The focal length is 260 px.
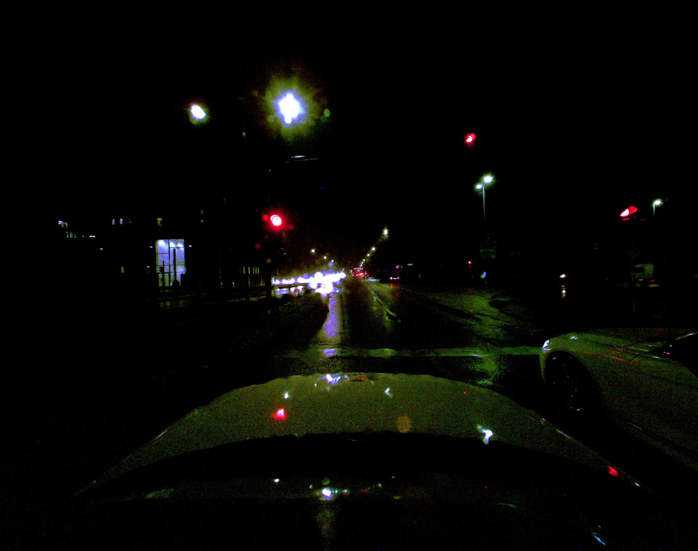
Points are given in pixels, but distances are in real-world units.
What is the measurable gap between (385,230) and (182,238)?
3627 cm

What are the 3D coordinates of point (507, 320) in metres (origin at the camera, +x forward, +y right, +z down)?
(8.20, 4.81, 1.45)

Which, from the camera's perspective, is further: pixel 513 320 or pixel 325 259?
pixel 325 259

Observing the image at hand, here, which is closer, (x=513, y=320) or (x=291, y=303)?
(x=513, y=320)

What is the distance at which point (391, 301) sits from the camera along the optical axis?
566 inches

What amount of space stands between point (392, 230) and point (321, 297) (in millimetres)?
45802

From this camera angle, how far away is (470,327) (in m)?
7.46

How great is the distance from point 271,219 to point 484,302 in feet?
34.8

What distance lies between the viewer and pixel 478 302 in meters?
13.0

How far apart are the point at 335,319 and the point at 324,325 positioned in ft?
3.53

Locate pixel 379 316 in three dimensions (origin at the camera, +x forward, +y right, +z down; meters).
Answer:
(9.53, 0.91, 1.53)

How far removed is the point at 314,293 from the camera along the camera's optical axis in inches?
678

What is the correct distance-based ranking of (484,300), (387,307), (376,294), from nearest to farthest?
(387,307), (484,300), (376,294)

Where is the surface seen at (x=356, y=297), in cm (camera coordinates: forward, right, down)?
(1701, 19, 149)

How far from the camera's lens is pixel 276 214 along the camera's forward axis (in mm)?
8812

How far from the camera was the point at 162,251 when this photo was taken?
91.5ft

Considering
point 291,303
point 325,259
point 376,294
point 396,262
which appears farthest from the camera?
point 396,262

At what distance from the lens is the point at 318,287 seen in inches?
659

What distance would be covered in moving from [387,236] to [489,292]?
41593 millimetres

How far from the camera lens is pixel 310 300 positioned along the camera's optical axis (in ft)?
43.8

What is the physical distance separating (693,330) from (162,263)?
33820 mm

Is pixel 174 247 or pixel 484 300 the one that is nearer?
pixel 484 300

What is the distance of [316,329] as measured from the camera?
24.7ft
